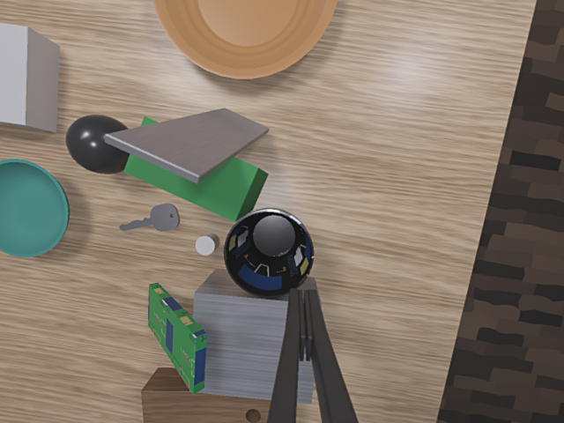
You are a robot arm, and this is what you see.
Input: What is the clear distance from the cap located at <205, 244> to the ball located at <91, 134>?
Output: 8.8 centimeters
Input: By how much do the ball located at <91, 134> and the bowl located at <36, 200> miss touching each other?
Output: 3.4 centimeters
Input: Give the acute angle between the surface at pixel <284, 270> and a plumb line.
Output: 12 deg
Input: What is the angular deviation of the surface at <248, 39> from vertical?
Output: 90 deg
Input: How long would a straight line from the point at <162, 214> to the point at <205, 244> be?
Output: 5.5 centimeters
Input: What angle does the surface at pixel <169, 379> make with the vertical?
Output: 0 deg
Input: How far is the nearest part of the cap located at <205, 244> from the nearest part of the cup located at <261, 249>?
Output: 2.7 centimeters
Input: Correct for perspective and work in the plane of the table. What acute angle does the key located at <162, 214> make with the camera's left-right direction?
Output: 13 deg
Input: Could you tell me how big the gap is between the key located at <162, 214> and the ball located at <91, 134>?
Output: 4.0 centimeters
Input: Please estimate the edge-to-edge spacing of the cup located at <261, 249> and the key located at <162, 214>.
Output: 6.8 centimeters
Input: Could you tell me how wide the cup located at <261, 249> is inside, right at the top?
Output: 6.1 centimeters
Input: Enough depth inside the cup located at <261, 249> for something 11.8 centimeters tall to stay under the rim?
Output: no
